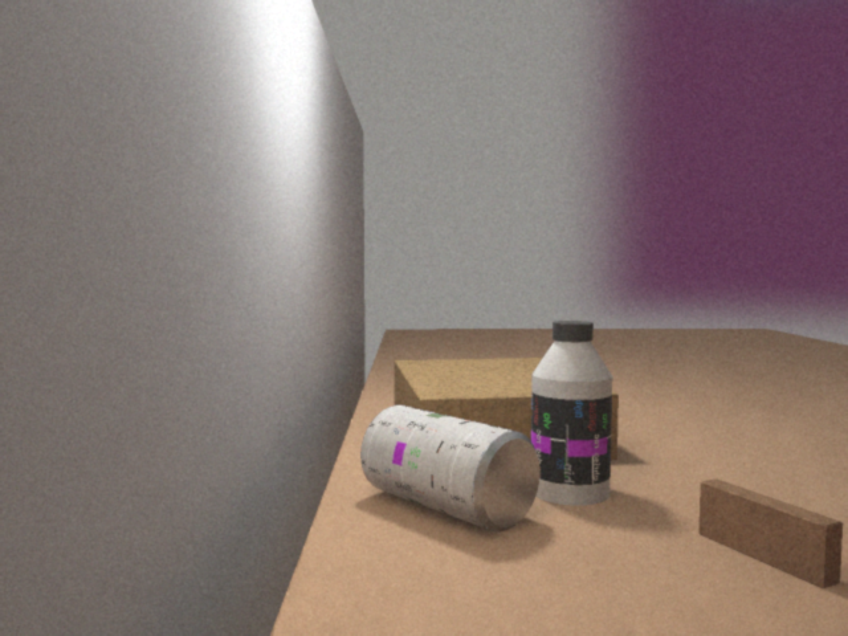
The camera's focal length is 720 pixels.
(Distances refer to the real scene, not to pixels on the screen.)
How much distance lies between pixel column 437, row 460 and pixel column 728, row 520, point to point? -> 18.5 cm.
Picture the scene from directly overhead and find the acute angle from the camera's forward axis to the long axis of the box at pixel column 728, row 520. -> 26°.
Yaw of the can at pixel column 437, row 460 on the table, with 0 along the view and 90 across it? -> 43°.
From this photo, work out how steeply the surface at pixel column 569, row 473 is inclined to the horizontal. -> 90°.
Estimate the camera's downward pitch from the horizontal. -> 5°.
